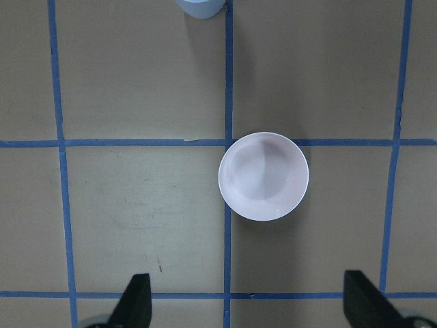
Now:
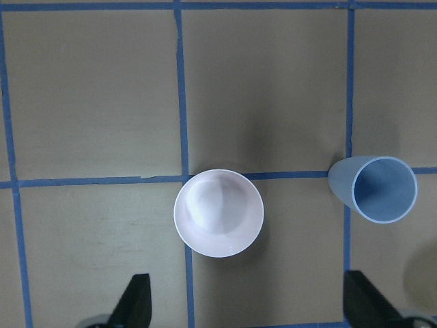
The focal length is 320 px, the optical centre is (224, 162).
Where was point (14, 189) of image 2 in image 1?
[61, 148]
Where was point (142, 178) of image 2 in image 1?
[185, 140]
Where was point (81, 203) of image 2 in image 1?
[125, 163]
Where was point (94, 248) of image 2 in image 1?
[136, 209]
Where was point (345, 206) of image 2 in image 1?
[389, 177]
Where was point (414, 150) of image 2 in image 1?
out of view
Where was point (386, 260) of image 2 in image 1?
[428, 233]
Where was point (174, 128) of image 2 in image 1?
[219, 91]
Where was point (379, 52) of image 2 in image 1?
out of view
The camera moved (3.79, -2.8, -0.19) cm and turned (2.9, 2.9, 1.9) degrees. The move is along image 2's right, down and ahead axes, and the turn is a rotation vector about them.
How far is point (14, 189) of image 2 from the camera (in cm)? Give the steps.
Match in image 1: (61, 148)
Lens distortion: small
Corrected for the turn = (61, 148) rotated by (-2.9, -2.9, -1.9) degrees = (40, 170)
Disparity in x = 40 − 14 = 26 px
Pixels from centre = 40 − 224 = -184 px
Depth = (focal length × move right − pixels from centre × move ahead) / disparity = (320 × 3.79 − (-184) × (-0.19)) / 26 = (1212.8 − 34.96) / 26 = 1177.84 / 26 = 45.3 cm
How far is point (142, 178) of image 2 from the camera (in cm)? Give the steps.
Match in image 1: (185, 140)
Lens distortion: small
Corrected for the turn = (185, 140) rotated by (-2.9, -2.9, -1.9) degrees = (168, 158)
Disparity in x = 168 − 142 = 26 px
Pixels from centre = 168 − 224 = -56 px
Depth = (focal length × move right − pixels from centre × move ahead) / disparity = (320 × 3.79 − (-56) × (-0.19)) / 26 = (1212.8 − 10.64) / 26 = 1202.16 / 26 = 46.2 cm
